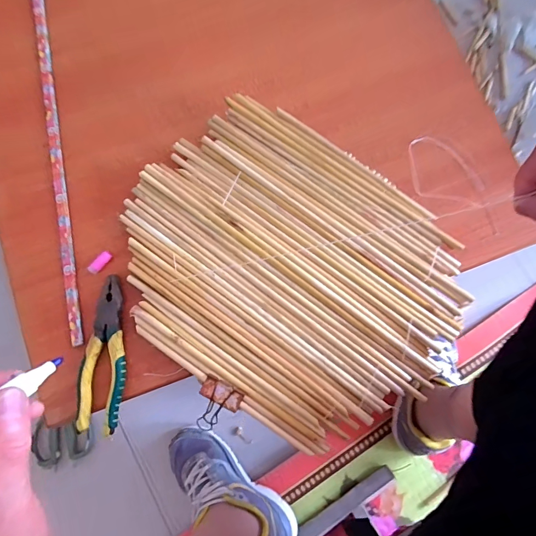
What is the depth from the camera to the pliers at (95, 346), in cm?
46.6
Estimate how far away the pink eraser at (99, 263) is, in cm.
48.7
